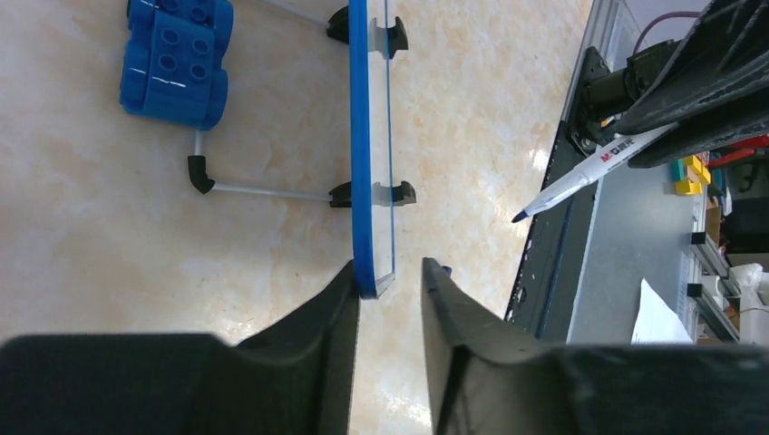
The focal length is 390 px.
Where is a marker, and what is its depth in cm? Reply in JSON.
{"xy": [626, 145], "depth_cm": 16.5}
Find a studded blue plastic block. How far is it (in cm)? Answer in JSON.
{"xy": [174, 76], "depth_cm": 21.8}
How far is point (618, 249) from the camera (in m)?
0.629
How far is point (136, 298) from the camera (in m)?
0.232
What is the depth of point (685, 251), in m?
0.821
